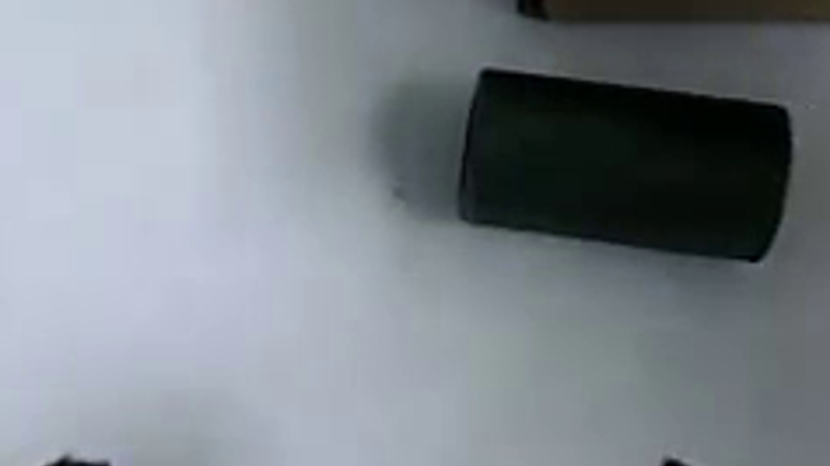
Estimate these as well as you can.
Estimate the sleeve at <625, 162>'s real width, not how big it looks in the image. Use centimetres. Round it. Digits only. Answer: 2
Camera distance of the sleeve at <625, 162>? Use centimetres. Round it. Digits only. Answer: 18
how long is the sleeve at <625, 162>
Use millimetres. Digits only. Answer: 35
